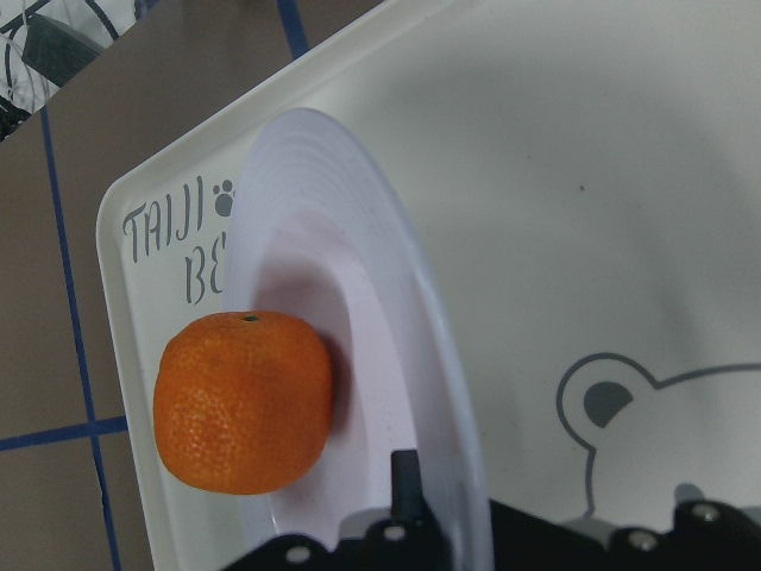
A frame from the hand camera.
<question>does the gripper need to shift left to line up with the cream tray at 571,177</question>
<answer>no</answer>
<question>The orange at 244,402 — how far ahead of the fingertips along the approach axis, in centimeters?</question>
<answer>2.9 centimeters</answer>
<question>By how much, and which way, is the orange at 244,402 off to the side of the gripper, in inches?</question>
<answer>2.3 inches left</answer>
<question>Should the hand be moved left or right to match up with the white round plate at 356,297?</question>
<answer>left</answer>
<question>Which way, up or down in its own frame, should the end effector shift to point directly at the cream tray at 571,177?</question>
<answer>up</answer>
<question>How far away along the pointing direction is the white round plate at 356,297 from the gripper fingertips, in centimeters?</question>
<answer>4.5 centimeters</answer>
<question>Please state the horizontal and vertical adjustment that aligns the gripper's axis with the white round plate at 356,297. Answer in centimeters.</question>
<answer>2.2 centimeters left, then 5.0 centimeters up</answer>
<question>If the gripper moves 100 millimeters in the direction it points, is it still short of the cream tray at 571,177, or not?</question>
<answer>no</answer>
